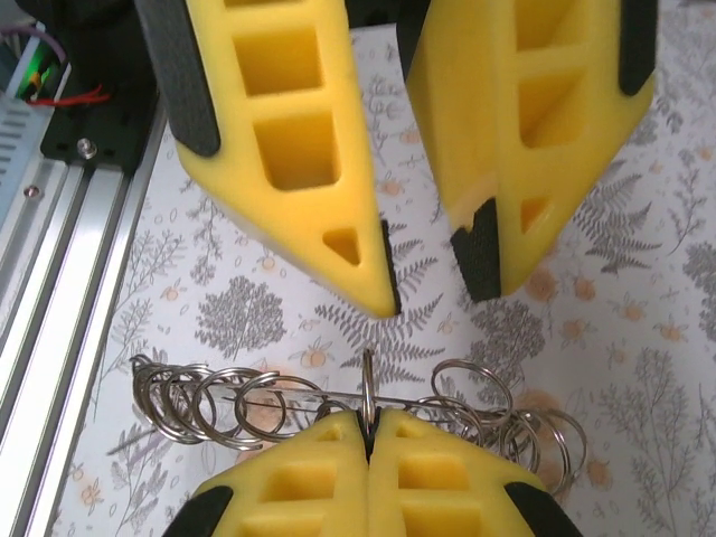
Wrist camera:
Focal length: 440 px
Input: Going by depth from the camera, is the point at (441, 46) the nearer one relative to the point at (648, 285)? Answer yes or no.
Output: Yes.
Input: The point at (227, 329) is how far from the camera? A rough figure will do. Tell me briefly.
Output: Somewhere near 309 mm.
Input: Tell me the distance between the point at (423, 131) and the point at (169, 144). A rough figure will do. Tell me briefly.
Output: 314 mm or so.
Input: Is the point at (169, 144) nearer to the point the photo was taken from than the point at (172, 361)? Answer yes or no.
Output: No.
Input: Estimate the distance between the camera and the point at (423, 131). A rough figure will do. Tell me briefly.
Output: 104 mm.
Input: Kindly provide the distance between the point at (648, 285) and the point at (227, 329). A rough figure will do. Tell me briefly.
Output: Somewhere around 347 mm.
